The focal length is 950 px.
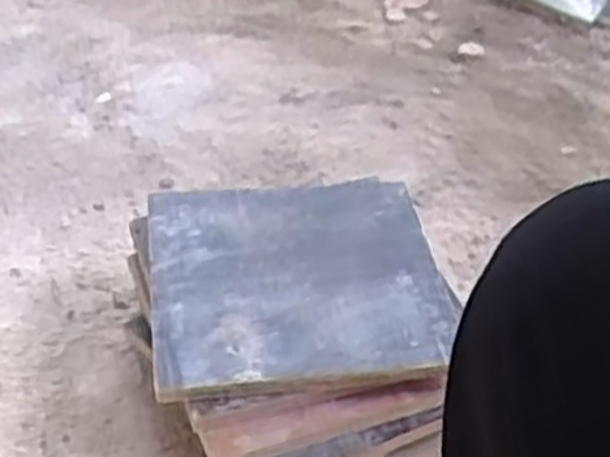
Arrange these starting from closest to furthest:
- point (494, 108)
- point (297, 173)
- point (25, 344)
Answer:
point (25, 344) → point (297, 173) → point (494, 108)

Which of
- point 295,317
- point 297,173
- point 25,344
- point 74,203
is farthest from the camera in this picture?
point 297,173

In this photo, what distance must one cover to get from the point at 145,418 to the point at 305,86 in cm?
64.3

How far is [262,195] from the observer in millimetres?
903

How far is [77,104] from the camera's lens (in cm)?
116.3

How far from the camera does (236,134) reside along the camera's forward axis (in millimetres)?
1172

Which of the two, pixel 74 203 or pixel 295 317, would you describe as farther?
pixel 74 203

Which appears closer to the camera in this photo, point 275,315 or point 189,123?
point 275,315

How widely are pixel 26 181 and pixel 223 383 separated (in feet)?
1.48

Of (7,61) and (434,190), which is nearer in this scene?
(434,190)

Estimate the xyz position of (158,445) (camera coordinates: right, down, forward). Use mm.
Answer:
(-122, 182, 789)

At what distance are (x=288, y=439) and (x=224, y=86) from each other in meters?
0.68

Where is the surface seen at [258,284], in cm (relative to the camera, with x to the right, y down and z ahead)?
(-3.9, 4.8, 80.7)

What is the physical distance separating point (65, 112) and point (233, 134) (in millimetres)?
203

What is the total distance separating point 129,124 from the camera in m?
1.17

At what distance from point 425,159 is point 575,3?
634 mm

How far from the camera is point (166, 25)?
1373 mm

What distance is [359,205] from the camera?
0.92 metres

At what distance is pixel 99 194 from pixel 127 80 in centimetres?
25.4

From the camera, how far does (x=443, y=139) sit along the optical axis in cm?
121.9

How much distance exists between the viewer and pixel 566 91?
1.37 metres

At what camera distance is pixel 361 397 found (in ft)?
2.42

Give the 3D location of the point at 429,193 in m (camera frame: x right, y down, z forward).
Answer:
(0.147, -0.041, 1.115)
